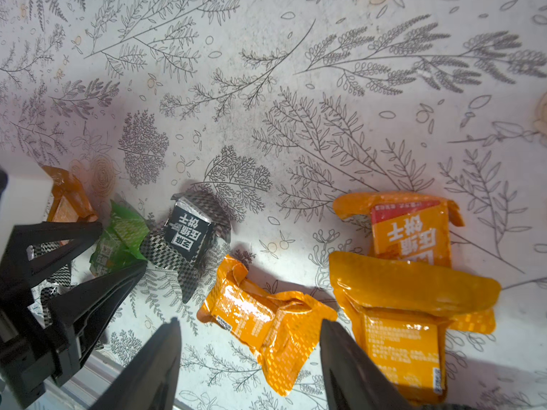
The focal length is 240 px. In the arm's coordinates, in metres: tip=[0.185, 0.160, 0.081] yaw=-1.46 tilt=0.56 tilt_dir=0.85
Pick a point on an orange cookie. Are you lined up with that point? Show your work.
Orange cookie: pixel (265, 337)
Going straight down, the gripper lands at: (293, 273)
Offset right in the image ≈ -0.015 m
Offset up in the image ≈ -0.039 m
Image right, in the arm's axes = (cos(yaw), sin(yaw)) = (cos(-1.46), sin(-1.46)) = (0.111, -0.994)
Image up, in the arm's axes = (-sin(yaw), cos(yaw)) = (0.994, 0.111)
Move = offset right · image right + offset up · image up = -0.015 · (0.111, -0.994) + (-0.039) · (0.994, 0.111) = (-0.040, 0.011) m
New position = tip + move = (0.185, 0.160) + (-0.040, 0.011) = (0.145, 0.171) m
Length of the move = √((-0.040)² + 0.011²) = 0.041 m
Lined up (within 0.02 m)? 0.041 ≥ 0.02, so no
